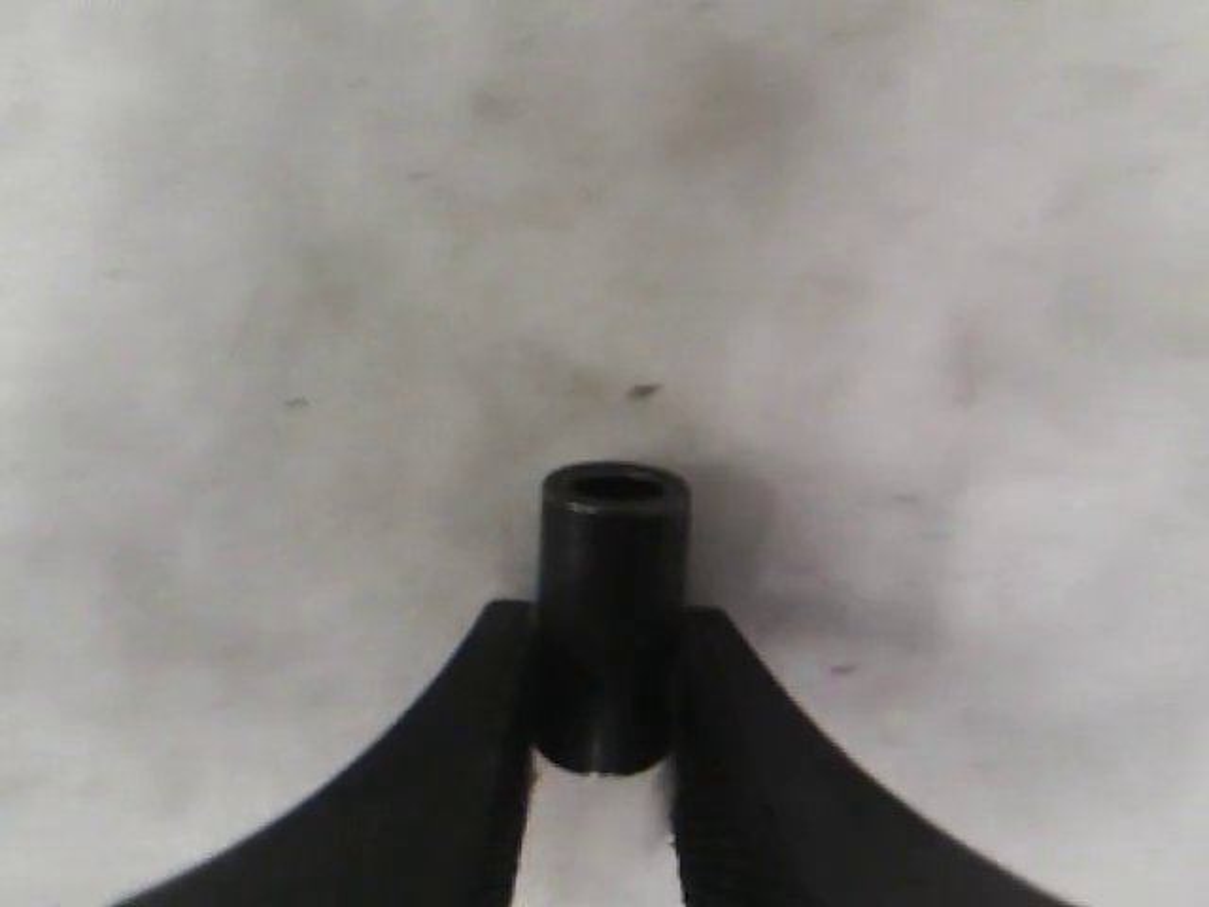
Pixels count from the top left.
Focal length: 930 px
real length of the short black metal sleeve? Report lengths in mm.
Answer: Around 36 millimetres.
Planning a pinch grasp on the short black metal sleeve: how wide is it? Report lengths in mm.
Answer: Around 16 millimetres.
